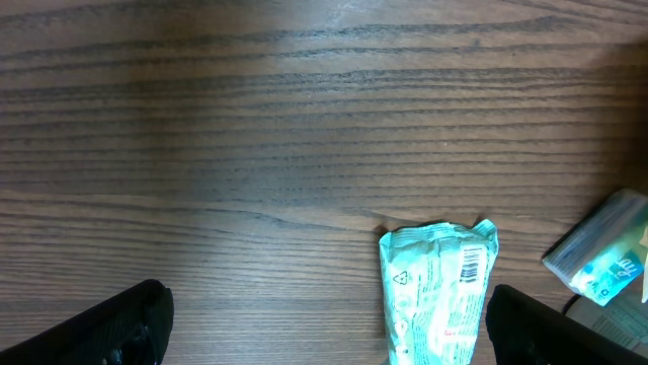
- Can you tell me whether the spot at pixel (590, 268) or the spot at pixel (575, 309) is closer to the camera?
- the spot at pixel (590, 268)
- So how far away from us is the spot at pixel (156, 243) in this picture? Round it.
- I'd estimate 0.19 m.
- depth from camera for the spot at pixel (380, 70)
Round it.
- 0.17 m, roughly.
- How much extra depth does the spot at pixel (379, 342) have over the spot at pixel (196, 230)? Round it.
- Approximately 0.07 m.
